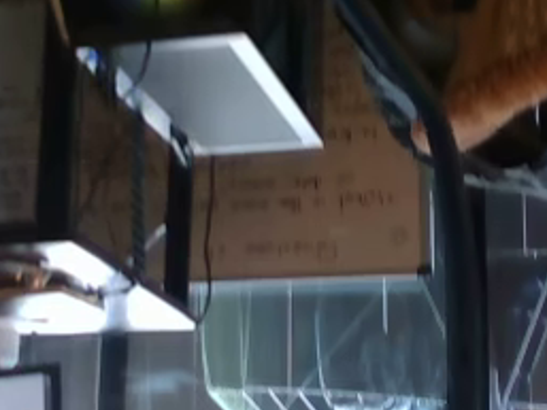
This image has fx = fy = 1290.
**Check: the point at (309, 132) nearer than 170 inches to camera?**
yes

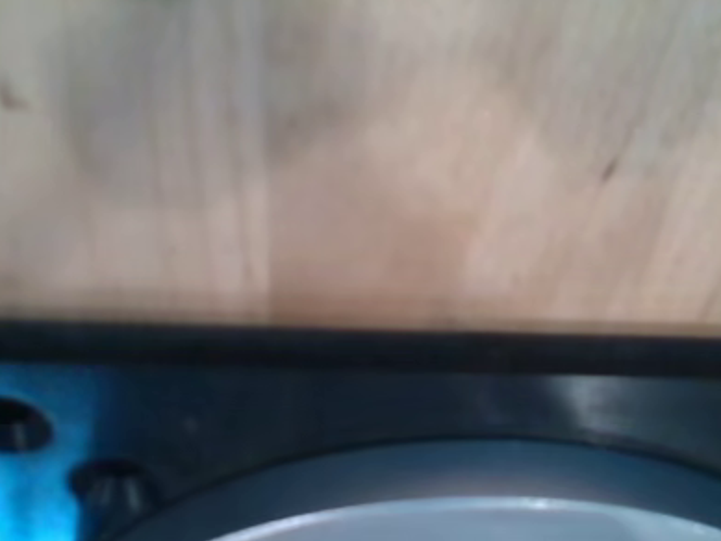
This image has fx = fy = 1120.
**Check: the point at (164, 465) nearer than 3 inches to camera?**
no

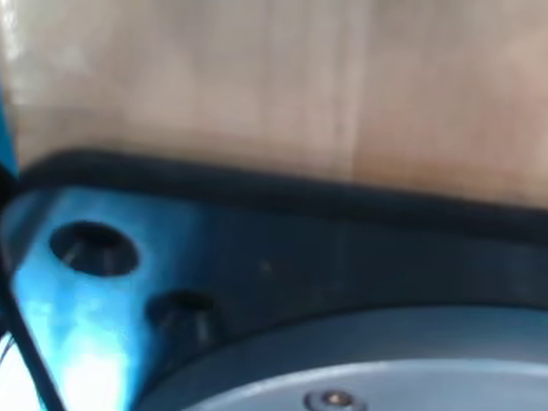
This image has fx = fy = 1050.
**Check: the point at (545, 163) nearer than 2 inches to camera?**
no

